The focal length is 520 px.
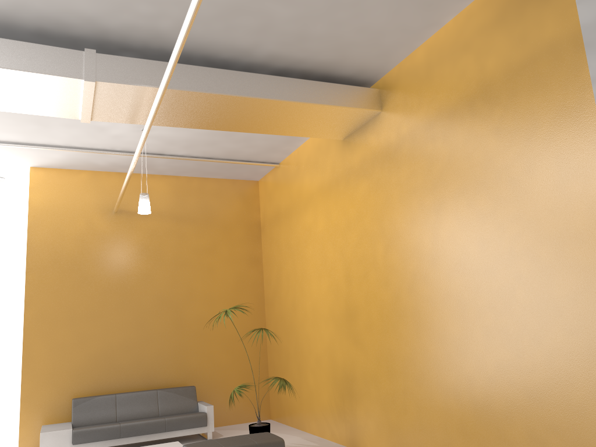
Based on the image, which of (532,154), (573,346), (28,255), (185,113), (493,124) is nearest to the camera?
(573,346)

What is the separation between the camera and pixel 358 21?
16.7 feet

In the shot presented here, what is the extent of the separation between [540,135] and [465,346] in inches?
80.1

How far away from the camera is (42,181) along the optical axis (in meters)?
8.63

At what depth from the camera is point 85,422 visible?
25.2 feet

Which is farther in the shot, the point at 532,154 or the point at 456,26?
the point at 456,26

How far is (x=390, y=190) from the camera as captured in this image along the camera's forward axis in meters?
6.08

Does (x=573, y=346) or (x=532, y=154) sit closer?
(x=573, y=346)

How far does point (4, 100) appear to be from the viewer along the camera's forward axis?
521cm

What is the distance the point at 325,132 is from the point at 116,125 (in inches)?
114

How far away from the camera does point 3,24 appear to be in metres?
4.77

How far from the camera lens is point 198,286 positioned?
9324 mm

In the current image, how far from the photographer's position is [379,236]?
6265 mm

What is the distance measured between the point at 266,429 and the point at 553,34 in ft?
18.0

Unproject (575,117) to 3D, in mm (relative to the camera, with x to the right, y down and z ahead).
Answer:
(2085, -793, 3872)

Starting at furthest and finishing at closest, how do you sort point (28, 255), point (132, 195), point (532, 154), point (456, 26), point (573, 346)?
point (132, 195)
point (28, 255)
point (456, 26)
point (532, 154)
point (573, 346)

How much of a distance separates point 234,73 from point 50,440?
5.49 m

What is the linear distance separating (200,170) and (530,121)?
6295 mm

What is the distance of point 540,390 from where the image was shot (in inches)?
161

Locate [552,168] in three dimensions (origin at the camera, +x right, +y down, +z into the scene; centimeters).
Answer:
(200, -43, 405)

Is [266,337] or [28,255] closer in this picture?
[28,255]

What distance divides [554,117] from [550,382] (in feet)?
6.79

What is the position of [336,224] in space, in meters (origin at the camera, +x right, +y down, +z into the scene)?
(0.54, 0.01, 7.27)
